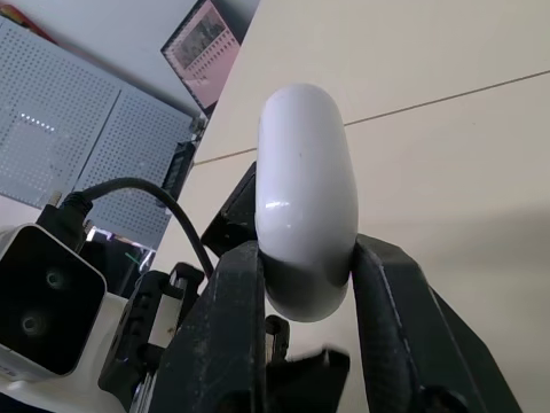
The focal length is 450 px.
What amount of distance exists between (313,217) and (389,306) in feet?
0.075

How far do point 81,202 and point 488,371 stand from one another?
17.8 cm

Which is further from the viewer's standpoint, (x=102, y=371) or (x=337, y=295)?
(x=102, y=371)

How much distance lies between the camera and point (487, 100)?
279 millimetres

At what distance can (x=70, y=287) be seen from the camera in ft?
0.538

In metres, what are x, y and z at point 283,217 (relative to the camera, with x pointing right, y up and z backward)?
(0.002, -0.002, -0.086)

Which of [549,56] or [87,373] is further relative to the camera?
[549,56]

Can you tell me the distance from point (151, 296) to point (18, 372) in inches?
1.91

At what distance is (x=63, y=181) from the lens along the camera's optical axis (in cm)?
136.1

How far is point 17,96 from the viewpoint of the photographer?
1299 millimetres

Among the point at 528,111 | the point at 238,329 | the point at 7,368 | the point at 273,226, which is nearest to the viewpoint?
the point at 238,329

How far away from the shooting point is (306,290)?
0.305 ft

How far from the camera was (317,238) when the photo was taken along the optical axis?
86mm

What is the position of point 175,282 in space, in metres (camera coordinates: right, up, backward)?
(-0.038, -0.029, -0.172)

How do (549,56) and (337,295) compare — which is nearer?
(337,295)

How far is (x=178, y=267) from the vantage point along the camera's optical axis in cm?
17.4

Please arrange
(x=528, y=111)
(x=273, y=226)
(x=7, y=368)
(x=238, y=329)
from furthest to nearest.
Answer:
(x=528, y=111)
(x=7, y=368)
(x=273, y=226)
(x=238, y=329)

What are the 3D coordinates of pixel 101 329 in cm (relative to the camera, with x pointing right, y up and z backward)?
(-6.8, -4.8, -17.2)

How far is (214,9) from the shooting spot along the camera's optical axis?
2.999 ft

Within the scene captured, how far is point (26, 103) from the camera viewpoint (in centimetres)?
131.0

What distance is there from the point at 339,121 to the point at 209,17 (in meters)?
0.932

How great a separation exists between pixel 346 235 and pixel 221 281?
2.8cm

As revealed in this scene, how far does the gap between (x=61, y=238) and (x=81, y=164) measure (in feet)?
4.307
